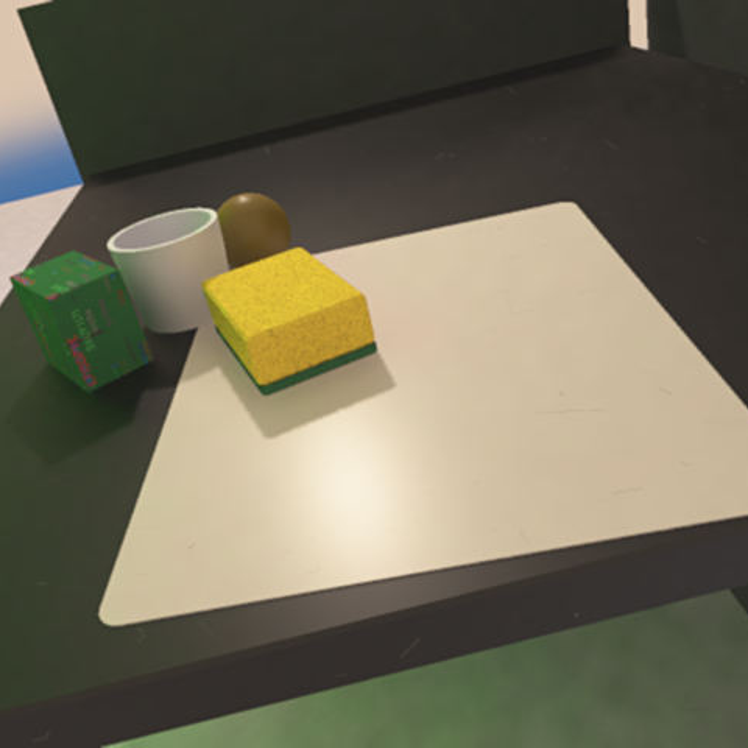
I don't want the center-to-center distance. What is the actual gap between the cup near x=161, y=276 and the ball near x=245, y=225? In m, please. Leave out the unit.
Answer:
0.007
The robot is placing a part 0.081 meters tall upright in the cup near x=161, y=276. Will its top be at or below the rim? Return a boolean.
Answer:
false
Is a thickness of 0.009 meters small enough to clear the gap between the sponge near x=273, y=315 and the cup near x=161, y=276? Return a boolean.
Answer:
true
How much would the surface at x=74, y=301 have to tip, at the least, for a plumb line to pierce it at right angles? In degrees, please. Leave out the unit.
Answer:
90
